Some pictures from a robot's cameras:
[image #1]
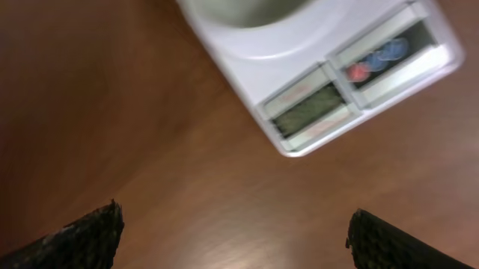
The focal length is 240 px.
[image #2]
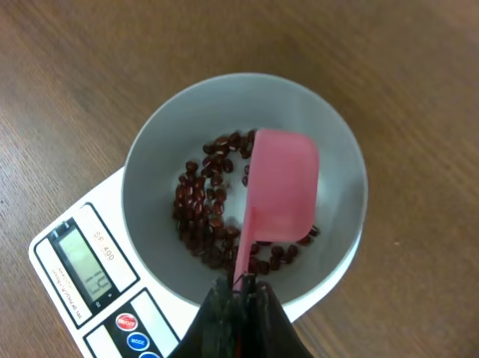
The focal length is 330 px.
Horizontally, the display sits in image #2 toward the left.
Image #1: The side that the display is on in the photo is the right.
